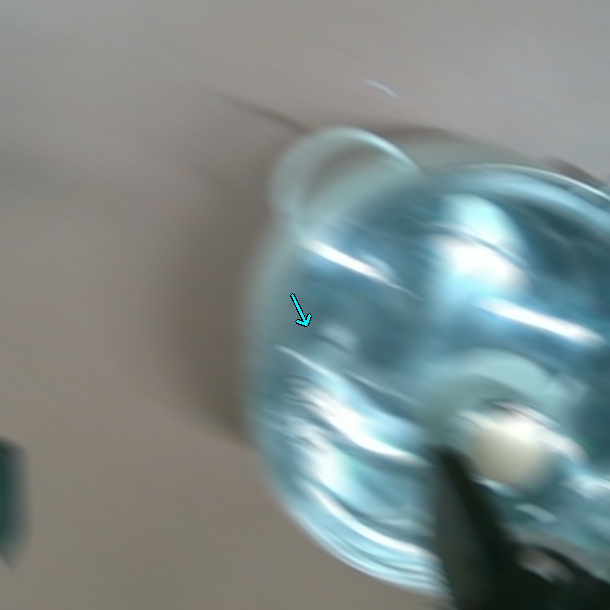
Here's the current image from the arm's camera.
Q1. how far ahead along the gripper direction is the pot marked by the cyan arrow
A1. 8.4 in

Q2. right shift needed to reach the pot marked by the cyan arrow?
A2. Yes

